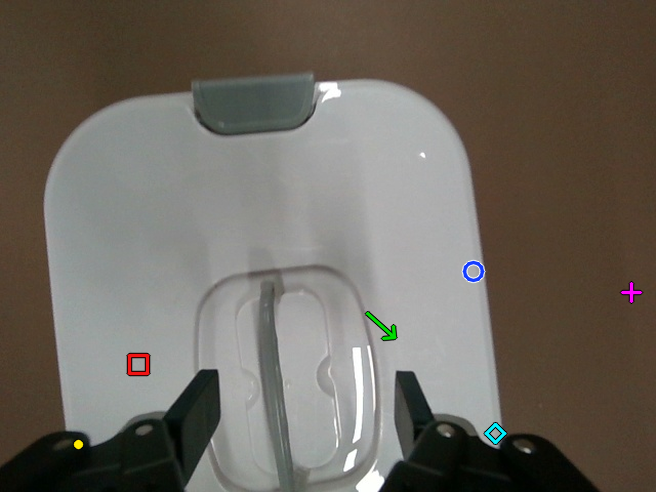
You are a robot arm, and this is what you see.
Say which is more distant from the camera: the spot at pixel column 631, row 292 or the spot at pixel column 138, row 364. The spot at pixel column 631, row 292
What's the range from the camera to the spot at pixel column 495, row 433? ~23 cm
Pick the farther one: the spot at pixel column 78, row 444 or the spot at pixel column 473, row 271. The spot at pixel column 473, row 271
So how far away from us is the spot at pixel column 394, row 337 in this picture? ~22 cm
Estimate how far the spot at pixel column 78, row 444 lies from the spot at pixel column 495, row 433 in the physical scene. ~21 cm
